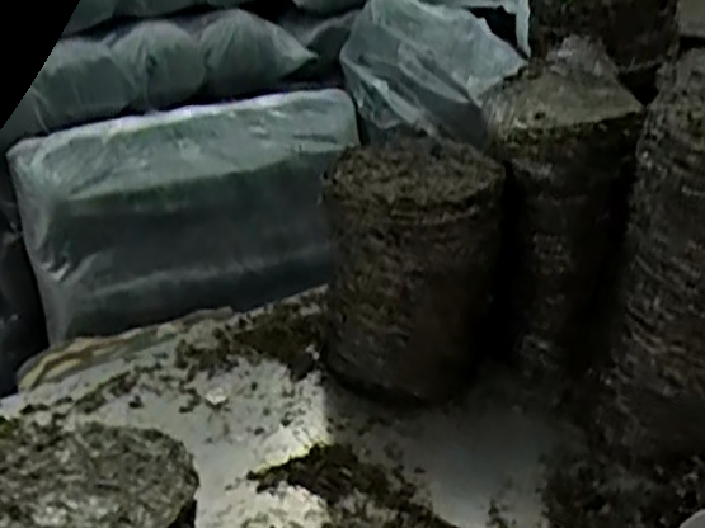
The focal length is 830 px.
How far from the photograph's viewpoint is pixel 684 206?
2.607 ft

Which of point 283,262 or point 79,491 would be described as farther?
point 283,262

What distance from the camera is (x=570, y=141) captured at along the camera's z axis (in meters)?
0.90

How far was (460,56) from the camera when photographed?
1.72m

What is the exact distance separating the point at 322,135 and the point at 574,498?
42.32 inches

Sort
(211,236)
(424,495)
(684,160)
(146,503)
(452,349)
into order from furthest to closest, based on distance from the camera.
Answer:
(211,236), (452,349), (424,495), (684,160), (146,503)

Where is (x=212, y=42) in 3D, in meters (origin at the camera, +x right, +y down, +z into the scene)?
(-0.288, -0.457, 1.723)

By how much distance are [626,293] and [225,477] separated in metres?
0.48

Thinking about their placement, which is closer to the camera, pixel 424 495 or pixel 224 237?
pixel 424 495

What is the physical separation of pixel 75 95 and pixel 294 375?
33.39 inches

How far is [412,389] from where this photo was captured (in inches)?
38.96

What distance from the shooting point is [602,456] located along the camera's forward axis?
37.20 inches

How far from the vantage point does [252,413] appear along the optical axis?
1.00 meters

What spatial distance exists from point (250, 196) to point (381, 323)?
84.6 cm

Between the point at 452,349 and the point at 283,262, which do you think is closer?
the point at 452,349

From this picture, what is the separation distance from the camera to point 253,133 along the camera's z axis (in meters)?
1.73

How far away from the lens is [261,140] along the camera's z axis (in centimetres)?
172.5

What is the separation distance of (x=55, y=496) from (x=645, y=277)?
24.01 inches

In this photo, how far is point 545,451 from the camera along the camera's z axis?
3.106ft

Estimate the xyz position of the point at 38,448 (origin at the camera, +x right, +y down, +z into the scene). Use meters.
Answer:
(-0.256, 0.151, 0.686)

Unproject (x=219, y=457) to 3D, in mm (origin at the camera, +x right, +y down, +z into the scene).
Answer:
(-148, 215, 927)

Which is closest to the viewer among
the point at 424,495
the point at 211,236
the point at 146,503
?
the point at 146,503

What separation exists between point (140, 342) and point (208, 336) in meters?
0.28
